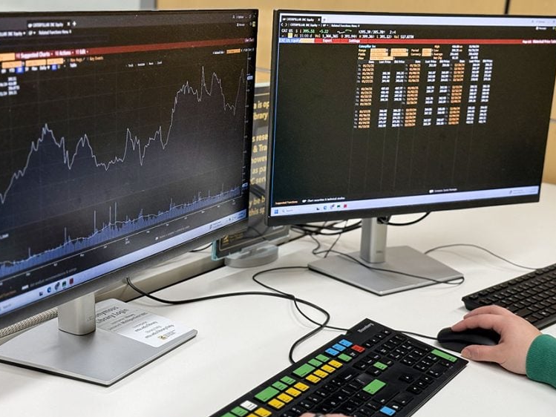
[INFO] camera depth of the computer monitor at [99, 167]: 1.56 m
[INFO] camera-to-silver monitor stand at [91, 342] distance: 1.66 m
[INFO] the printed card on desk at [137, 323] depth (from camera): 1.73 m
